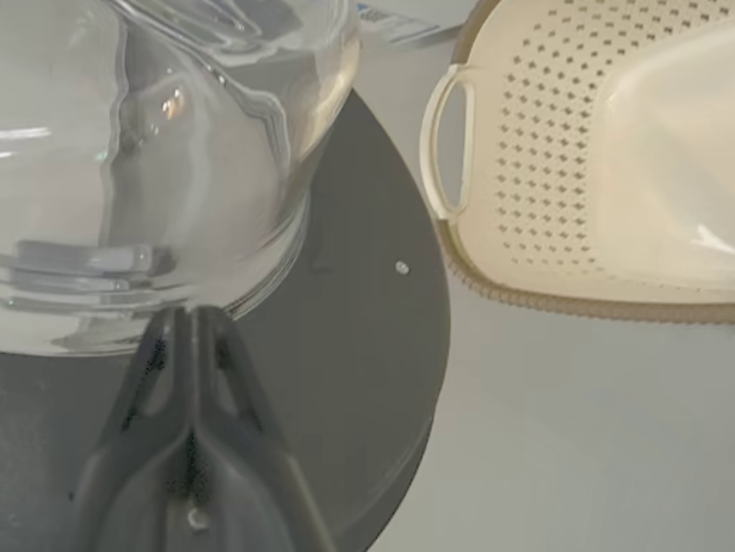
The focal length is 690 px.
[request] From where this photo was taken, how far away is the point at (507, 68) (cm)?
[reply] 45.0 cm
[request] In terms of distance to the camera, which is greater: the point at (682, 342) or the point at (9, 474)?
[reply] the point at (682, 342)
[request] Not the pixel distance, the real one: how far is the point at (550, 211) from the point at (533, 212) (cm)?
[reply] 1.1 cm
[request] Please report the distance between the lens and the point at (533, 212). [cm]
[reply] 45.0 cm
